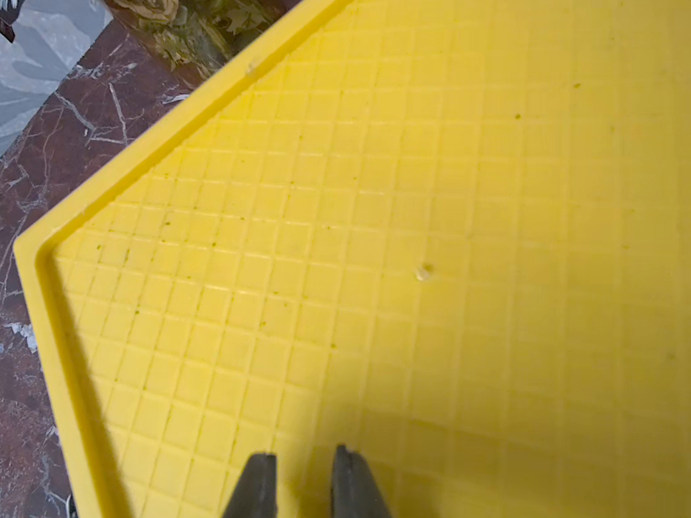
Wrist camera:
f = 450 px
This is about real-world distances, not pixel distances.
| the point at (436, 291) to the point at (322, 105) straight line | 0.07 m |
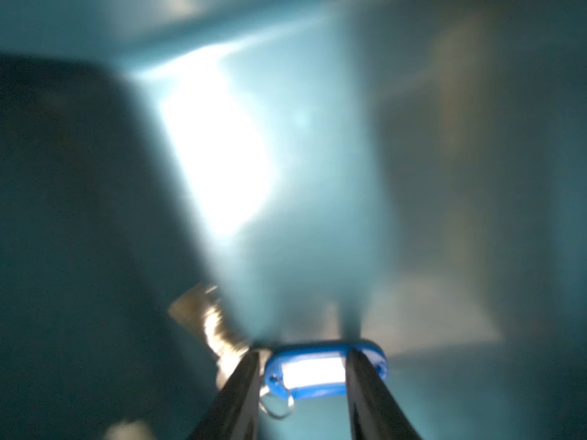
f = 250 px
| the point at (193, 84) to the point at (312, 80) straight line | 0.03 m |
